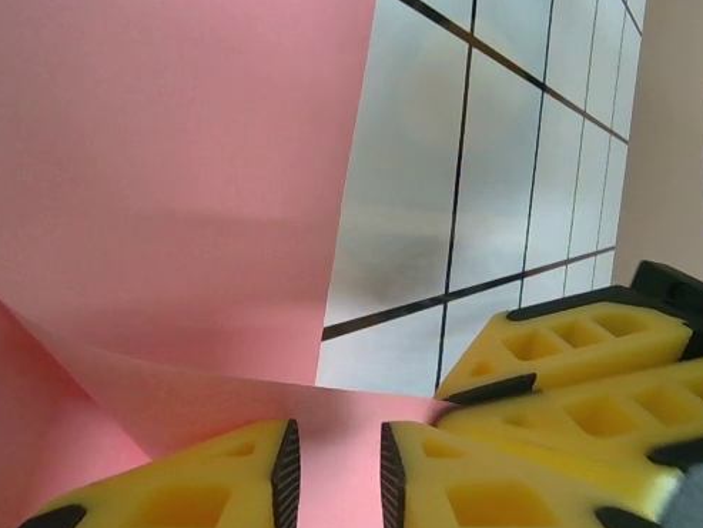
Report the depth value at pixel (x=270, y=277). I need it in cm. 13.7 cm
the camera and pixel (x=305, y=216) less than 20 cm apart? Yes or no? yes
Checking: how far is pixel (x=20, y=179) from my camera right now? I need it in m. 0.084 m
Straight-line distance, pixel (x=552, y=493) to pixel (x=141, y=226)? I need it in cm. 8.0 cm
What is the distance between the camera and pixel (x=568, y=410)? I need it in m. 0.109 m
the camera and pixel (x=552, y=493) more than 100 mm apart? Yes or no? no
